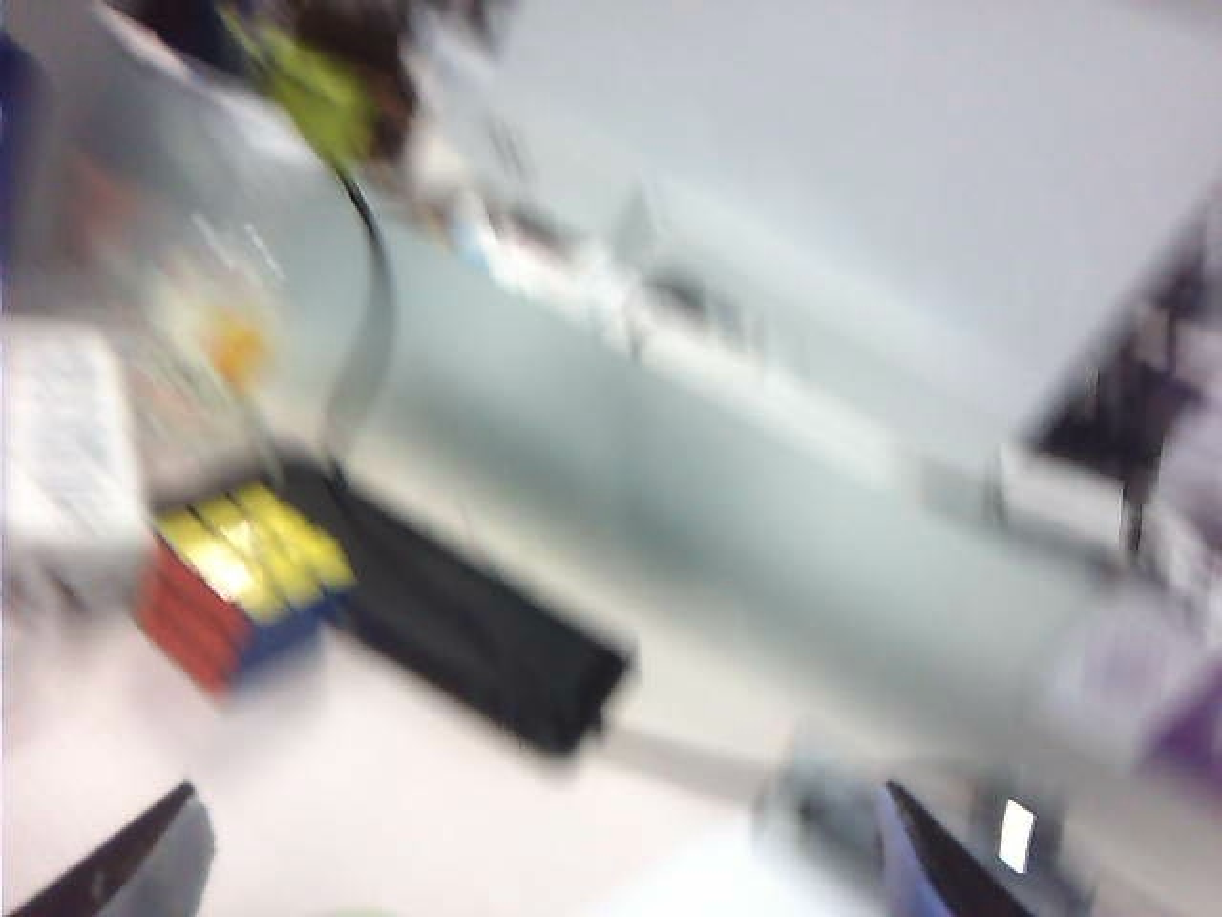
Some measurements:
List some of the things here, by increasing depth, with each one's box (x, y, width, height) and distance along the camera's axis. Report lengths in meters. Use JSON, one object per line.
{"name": "rubik's cube", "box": [137, 485, 216, 210], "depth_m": 0.368}
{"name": "white box", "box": [0, 319, 151, 290], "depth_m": 0.373}
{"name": "black cable", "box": [321, 166, 76, 317], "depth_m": 0.566}
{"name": "green plastic object", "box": [265, 31, 111, 135], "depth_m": 0.746}

